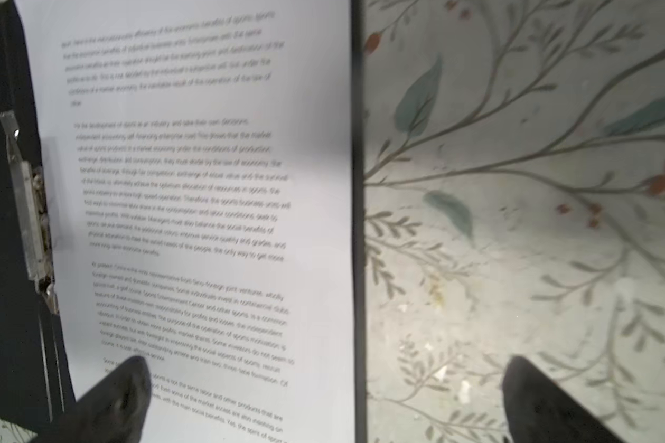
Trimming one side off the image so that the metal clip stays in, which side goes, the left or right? right
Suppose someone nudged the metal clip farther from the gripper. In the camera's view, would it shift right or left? left
